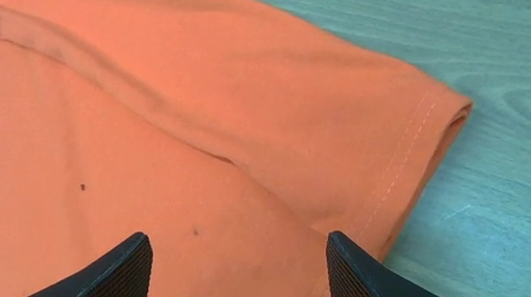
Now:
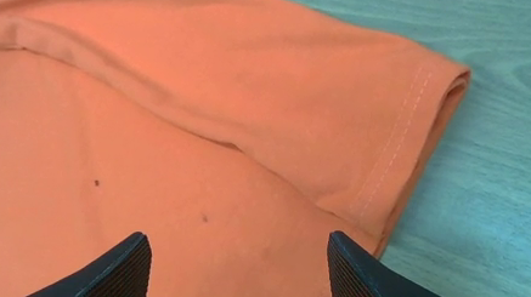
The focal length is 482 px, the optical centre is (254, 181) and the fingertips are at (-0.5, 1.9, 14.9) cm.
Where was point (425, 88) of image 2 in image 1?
[427, 118]
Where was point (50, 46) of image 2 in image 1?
[37, 41]
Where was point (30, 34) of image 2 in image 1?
[16, 27]
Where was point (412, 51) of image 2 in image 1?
[415, 78]
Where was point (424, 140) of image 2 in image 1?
[424, 170]
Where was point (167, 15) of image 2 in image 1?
[161, 20]
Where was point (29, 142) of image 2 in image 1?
[12, 139]
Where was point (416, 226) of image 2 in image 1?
[408, 248]
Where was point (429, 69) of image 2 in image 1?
[432, 99]
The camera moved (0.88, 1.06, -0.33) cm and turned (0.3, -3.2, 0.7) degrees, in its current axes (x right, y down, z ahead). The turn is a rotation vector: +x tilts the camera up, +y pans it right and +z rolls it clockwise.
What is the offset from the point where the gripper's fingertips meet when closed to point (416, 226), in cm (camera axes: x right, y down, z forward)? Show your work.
In image 1: (408, 248)
Lens distortion: small
With the camera's turn undone = (408, 248) rotated by (-0.3, 3.2, -0.7) degrees = (439, 250)
Disparity in y = 250 − 226 = 24 px
Pixels from centre = 250 − 181 = 69 px
Depth = (focal length × move down − pixels from centre × move ahead) / disparity = (482 × 1.06 − 69 × (-0.33)) / 24 = (510.92 − (-22.77)) / 24 = 533.69 / 24 = 22.2 cm
Right of the camera = (x − centre x) × depth / focal length = (416 − 254) × 22.2 / 482 = 7.5 cm
Down from the camera = (y − centre y) × depth / focal length = (226 − 181) × 22.2 / 482 = 2.1 cm
From the fingertips = (right, down, depth) − fingertips = (7.5, 2.1, 22.2) − (-0.5, 1.9, 14.9) = (8.0, 0.2, 7.3) cm
Would closing now pinch that exact spot? no
